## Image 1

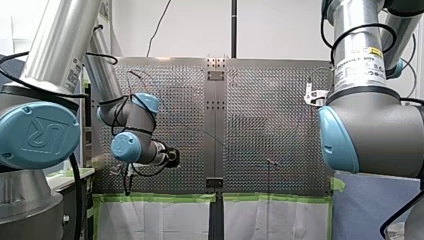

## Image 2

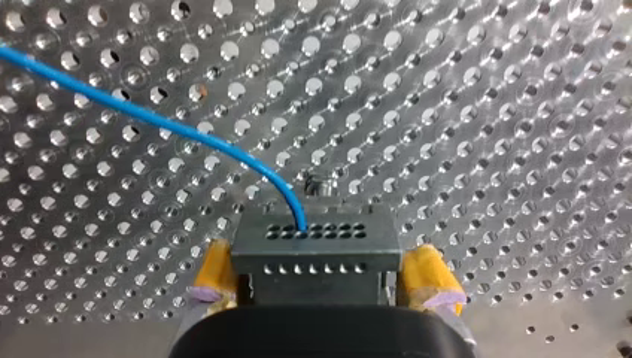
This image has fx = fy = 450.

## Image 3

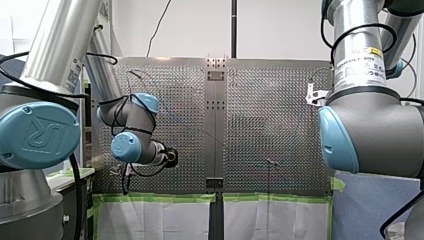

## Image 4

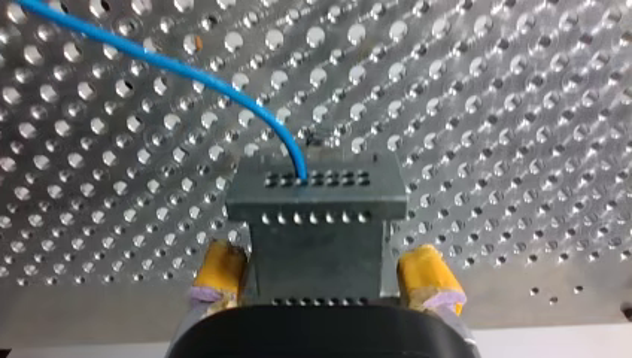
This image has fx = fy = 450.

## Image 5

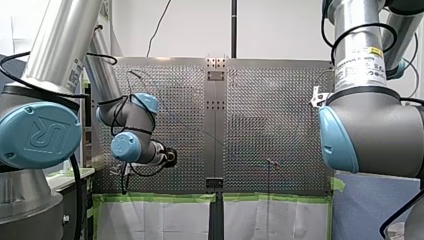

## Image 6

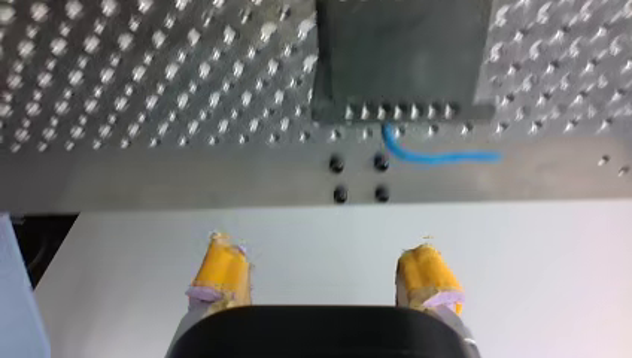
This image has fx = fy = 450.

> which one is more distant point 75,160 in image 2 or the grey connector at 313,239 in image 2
Point 75,160 in image 2.
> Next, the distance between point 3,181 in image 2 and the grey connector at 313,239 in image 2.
Around 0.227 m.
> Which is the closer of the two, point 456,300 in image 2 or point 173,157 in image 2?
Point 456,300 in image 2.
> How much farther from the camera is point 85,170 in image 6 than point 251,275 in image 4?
0.198 m.
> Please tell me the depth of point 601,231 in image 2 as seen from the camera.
Around 0.271 m.
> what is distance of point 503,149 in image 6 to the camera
Around 0.283 m.
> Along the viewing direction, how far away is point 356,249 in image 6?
Around 0.670 m.
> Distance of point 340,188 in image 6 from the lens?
Around 0.316 m.
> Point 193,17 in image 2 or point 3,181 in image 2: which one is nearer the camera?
Point 193,17 in image 2.
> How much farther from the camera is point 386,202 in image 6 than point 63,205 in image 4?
0.050 m.
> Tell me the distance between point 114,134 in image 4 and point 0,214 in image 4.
Around 0.099 m.
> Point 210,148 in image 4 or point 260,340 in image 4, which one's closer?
Point 260,340 in image 4.
